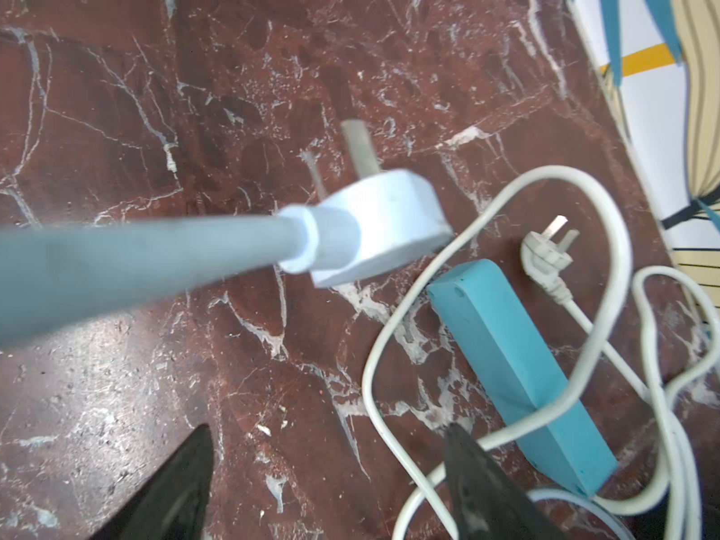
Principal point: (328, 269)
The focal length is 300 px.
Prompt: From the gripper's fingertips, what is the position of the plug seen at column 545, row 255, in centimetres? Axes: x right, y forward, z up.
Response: (17.0, 14.0, 5.8)

